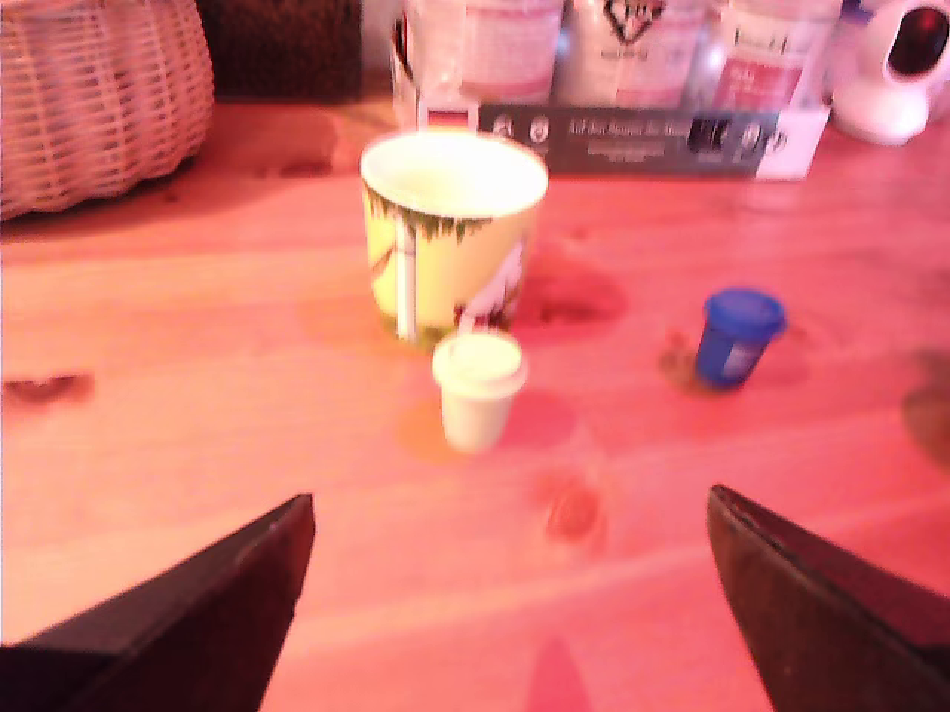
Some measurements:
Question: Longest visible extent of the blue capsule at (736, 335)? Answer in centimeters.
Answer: around 4.8 centimeters

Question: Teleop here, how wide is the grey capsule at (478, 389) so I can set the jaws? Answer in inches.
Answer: That'd be about 1.3 inches.

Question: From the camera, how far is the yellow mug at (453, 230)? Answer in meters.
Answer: Roughly 0.270 meters.

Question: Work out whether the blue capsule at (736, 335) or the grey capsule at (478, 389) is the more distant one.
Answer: It's the blue capsule.

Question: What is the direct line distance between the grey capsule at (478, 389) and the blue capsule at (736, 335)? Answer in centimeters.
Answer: Straight line: 12.4 centimeters.

